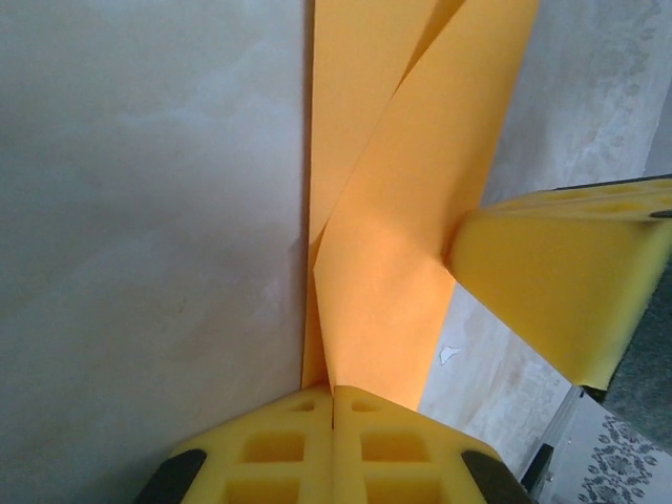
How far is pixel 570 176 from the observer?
8.27 inches

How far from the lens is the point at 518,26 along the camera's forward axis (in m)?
0.110

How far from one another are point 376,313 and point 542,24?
11.1cm

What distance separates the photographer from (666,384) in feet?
0.238

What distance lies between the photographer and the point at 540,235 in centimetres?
8.1

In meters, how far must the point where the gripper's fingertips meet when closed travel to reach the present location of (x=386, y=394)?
0.023

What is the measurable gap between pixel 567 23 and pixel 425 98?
0.103 m

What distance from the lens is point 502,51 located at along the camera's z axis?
0.107 meters

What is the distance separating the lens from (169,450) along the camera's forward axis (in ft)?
0.216

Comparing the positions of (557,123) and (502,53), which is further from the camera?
(557,123)

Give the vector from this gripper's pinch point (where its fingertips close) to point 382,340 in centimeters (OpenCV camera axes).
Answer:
(1.3, -1.3, 0.9)

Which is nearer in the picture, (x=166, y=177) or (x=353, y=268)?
(x=166, y=177)

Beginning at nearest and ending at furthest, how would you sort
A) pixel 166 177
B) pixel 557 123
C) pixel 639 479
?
pixel 166 177
pixel 557 123
pixel 639 479

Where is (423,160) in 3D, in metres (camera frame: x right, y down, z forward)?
(0.021, -0.022, 0.094)

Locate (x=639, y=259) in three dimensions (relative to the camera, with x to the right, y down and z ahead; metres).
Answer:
(0.052, 0.001, 0.069)

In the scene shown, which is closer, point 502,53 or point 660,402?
point 660,402

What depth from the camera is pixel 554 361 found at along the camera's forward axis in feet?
0.258

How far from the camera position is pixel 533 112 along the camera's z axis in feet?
0.481

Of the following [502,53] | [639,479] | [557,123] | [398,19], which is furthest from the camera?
[639,479]

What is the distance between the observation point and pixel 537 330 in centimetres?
8.1

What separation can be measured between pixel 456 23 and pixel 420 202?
0.040 meters

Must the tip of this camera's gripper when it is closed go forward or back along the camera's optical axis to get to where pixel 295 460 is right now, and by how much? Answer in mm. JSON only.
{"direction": "back", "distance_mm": 21}

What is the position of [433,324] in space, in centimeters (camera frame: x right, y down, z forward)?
(3.0, 2.0, 11.9)

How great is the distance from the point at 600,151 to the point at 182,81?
27.4 centimetres

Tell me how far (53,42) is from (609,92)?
0.271 metres

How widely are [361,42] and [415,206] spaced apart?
0.124 feet

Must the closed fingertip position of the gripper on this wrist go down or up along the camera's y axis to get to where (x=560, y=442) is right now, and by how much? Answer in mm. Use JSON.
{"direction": "down", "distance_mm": 196}
